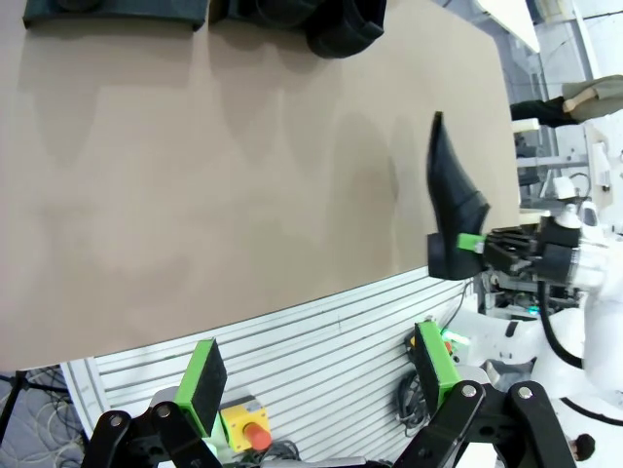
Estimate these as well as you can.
From the camera's point of view, is pixel [326, 233] or pixel [201, 223] farther away? Return JSON. -> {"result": "pixel [326, 233]"}
From the camera's point of view, is pixel [420, 206] or pixel [17, 217] farther away? Return JSON. -> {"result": "pixel [420, 206]"}
From the camera's point of view, is pixel [101, 71] or pixel [308, 149] farther away? Return JSON. -> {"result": "pixel [308, 149]"}
How far does the camera sit from pixel [593, 212] (cm)? Return JSON. -> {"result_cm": 39.9}
Measure pixel [420, 206] to pixel [326, 233], straight line. Report lengths in cm. Return JSON. -> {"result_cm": 22.6}
